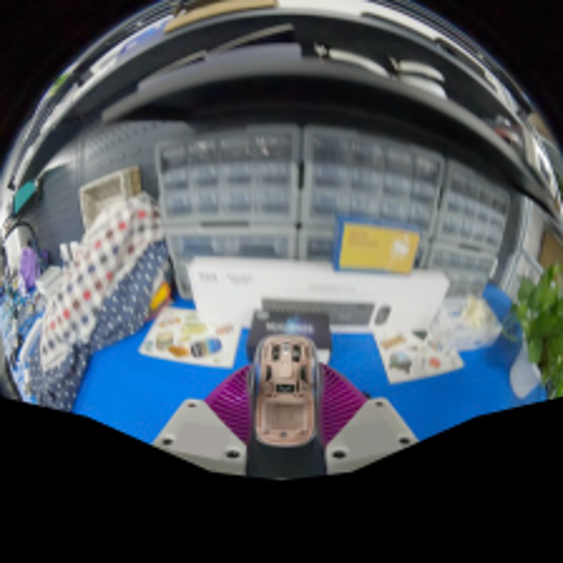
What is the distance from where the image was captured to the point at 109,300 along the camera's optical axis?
358 mm

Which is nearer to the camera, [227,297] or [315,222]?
[315,222]

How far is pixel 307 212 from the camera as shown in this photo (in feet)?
1.272

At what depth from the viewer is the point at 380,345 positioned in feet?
1.358

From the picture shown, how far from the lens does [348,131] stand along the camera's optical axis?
0.971ft

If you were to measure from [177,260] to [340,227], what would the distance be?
35.7cm

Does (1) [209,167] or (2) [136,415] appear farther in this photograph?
(1) [209,167]

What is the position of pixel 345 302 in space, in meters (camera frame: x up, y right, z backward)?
(-0.042, 0.122, -0.409)

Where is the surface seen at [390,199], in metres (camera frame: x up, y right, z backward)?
(0.153, 0.206, -0.360)

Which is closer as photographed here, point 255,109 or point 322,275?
point 322,275

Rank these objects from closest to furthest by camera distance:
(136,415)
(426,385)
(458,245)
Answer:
(136,415)
(426,385)
(458,245)

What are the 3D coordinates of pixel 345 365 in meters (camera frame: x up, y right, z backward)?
(-0.158, 0.118, -0.377)

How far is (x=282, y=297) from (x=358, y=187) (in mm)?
250

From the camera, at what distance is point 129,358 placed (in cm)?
35.8

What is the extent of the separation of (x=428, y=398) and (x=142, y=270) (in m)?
0.639

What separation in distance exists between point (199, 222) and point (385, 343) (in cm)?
46.3

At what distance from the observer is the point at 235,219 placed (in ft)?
1.354

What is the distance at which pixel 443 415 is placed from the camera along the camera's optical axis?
24.6 cm

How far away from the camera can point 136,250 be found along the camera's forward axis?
17.69 inches

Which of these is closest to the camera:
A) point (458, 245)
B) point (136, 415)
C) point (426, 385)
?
point (136, 415)

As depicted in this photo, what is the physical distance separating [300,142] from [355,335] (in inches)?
15.50

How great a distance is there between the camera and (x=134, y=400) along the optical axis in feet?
0.914

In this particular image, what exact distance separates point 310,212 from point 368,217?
10.6 cm
